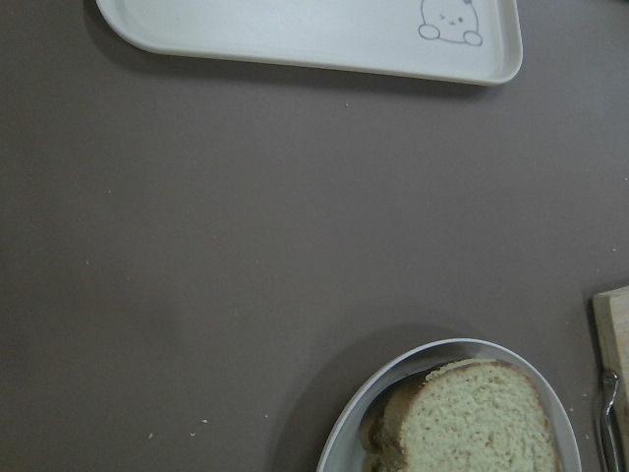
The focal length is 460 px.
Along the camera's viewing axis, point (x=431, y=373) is twenty-two centimetres out.
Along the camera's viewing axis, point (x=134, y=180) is twenty-one centimetres out.
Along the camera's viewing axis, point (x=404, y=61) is twenty-six centimetres out.
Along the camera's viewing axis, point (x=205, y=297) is twenty-one centimetres out.
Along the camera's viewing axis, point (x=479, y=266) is twenty-seven centimetres out.
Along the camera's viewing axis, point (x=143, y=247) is twenty centimetres out.
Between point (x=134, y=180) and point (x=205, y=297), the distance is six centimetres.
